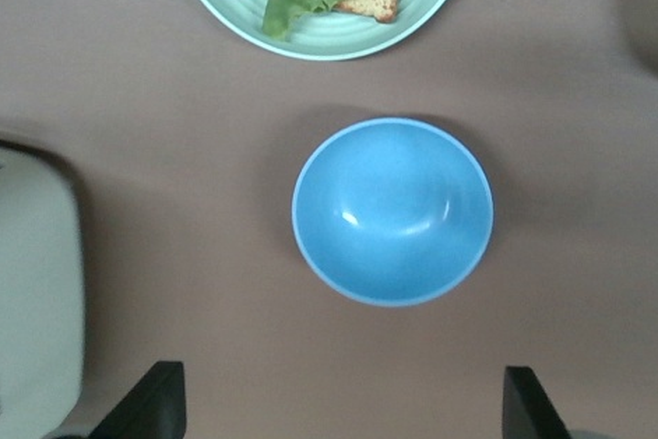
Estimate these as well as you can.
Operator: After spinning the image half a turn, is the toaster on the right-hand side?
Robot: yes
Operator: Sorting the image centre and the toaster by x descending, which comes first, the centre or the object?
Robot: the centre
